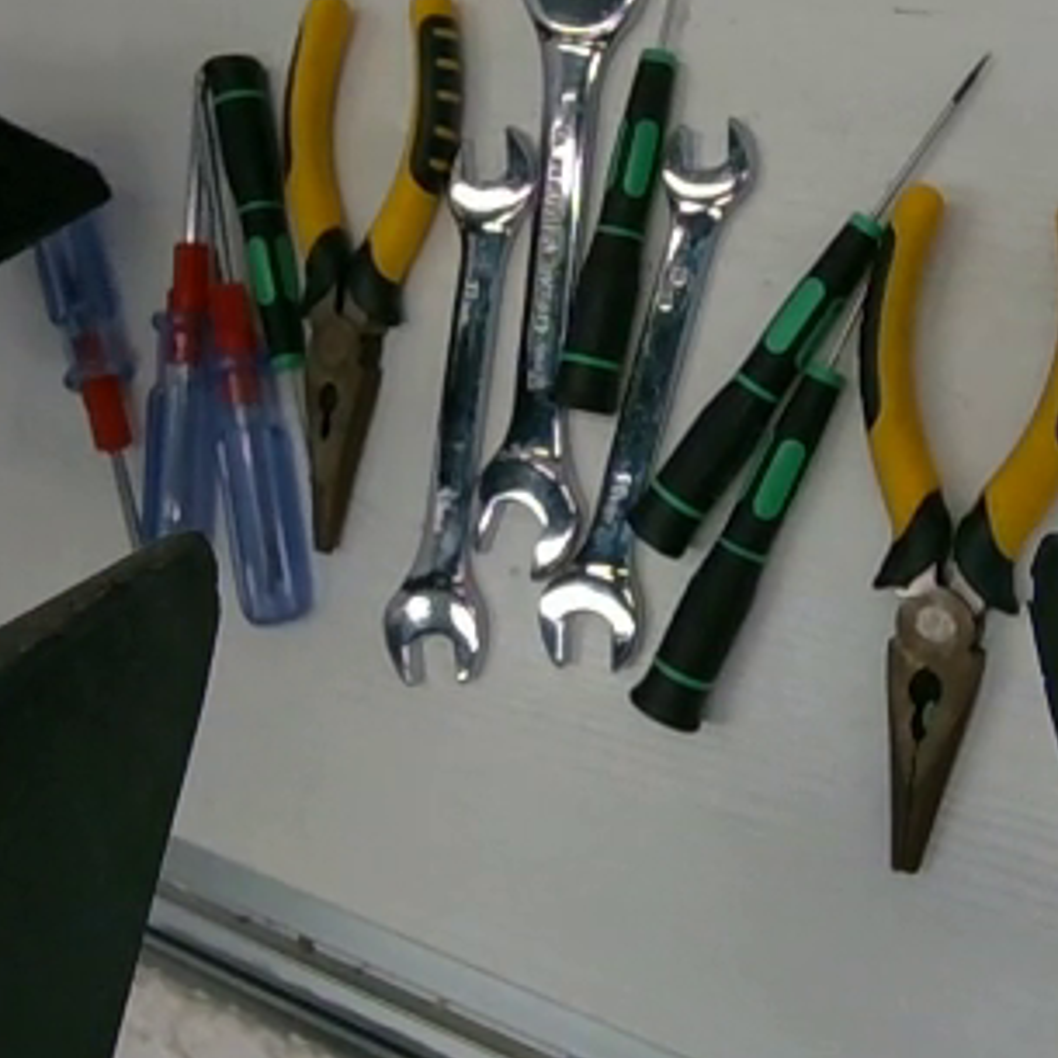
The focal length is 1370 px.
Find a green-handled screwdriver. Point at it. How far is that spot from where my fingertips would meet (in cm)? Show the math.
Where the fingertips would meet: pixel (615, 571), depth: about 14.9 cm
Green-handled screwdriver: pixel (712, 449), depth: about 34.3 cm
Forward = object depth - fingertip depth = 34.3 - 14.9 = 19.4 cm
Right of the fingertips: about 2.2 cm
Down from the fingertips: about 0.0 cm
Total distance = sqrt(forward^2 + right^2 + down^2) = sqrt(19.4^2 + 2.2^2 + 0.0^2) = 19.5 cm
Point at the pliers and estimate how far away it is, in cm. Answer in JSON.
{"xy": [952, 570], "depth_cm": 32.1}
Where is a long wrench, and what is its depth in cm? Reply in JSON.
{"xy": [574, 19], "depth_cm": 38.0}
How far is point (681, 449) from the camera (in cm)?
34.8
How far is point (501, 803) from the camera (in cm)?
37.5
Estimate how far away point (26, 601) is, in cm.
45.8
